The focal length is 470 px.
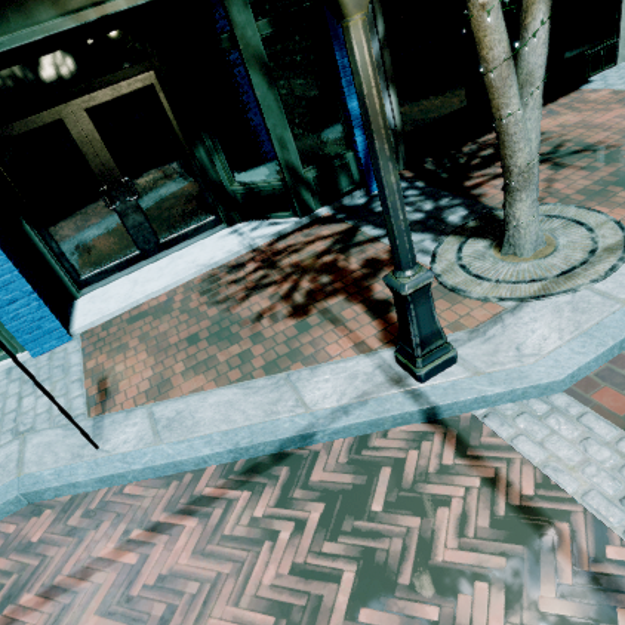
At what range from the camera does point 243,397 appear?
4202 mm

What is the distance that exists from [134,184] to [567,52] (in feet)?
23.9

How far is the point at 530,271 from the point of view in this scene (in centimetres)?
437

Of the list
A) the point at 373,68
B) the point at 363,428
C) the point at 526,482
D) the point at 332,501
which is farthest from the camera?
the point at 363,428

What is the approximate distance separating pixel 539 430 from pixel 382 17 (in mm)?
5821

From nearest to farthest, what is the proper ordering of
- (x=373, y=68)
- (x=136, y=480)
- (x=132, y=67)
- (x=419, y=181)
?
(x=373, y=68)
(x=136, y=480)
(x=132, y=67)
(x=419, y=181)

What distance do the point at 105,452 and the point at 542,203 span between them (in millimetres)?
5180

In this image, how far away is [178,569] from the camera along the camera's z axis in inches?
124

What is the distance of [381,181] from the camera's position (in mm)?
2985

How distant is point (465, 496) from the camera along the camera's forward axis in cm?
290

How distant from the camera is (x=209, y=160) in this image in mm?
7080

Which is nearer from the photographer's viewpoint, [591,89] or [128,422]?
[128,422]

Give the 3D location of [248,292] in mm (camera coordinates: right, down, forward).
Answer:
(-761, -219, 5846)

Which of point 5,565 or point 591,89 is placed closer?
point 5,565

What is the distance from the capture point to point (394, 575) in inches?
104

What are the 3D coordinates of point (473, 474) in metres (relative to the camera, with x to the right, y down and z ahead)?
(1.08, 1.09, 3.01)

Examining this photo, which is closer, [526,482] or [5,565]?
[526,482]

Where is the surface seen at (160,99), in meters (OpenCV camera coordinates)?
(-1.97, -2.76, 6.68)

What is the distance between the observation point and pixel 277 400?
402 centimetres

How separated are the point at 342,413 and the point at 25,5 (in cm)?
499

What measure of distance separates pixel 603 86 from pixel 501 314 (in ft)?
20.3

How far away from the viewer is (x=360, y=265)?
5532 mm

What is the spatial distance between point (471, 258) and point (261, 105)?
328 cm
